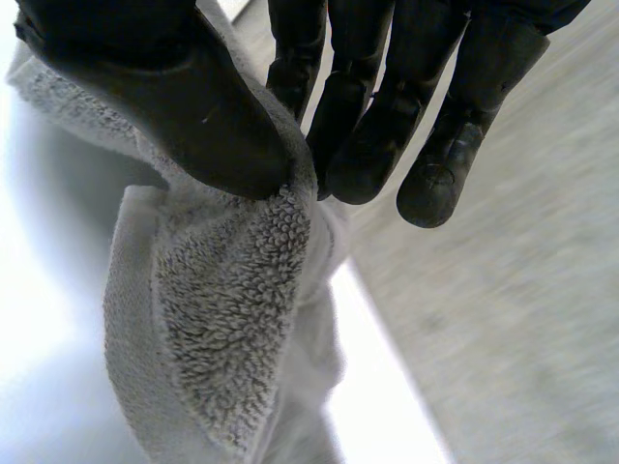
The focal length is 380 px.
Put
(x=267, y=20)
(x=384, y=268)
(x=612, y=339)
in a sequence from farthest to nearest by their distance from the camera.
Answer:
1. (x=267, y=20)
2. (x=384, y=268)
3. (x=612, y=339)

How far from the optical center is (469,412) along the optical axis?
1.616 ft

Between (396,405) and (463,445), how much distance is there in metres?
0.115

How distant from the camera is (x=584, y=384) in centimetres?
42.8

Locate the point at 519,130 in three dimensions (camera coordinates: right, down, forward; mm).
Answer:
(284, -131, 502)

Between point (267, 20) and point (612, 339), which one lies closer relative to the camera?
point (612, 339)

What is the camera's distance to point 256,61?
2.695ft

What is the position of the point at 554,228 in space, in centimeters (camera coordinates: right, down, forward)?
(30.6, 0.0, 46.6)

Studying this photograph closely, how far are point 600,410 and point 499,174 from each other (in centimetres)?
29.7

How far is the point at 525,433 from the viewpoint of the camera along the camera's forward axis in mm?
454

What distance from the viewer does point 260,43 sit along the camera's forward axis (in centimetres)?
82.2

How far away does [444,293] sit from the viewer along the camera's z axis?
532 mm

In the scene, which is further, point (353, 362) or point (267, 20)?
point (267, 20)

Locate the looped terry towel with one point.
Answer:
(228, 319)

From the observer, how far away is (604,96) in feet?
1.489

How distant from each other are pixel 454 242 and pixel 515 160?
0.436 feet

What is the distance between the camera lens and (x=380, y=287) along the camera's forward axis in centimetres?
58.9

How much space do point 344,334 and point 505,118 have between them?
362mm
